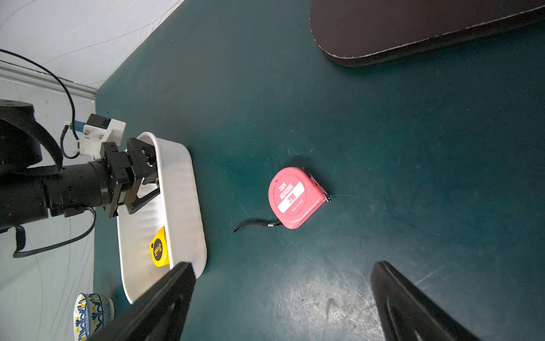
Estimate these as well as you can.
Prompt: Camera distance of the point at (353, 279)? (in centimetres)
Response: 19 centimeters

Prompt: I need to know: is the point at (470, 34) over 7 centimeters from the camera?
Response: yes

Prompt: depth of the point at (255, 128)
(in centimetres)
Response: 28 centimeters

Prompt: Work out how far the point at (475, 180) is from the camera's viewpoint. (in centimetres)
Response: 15 centimeters

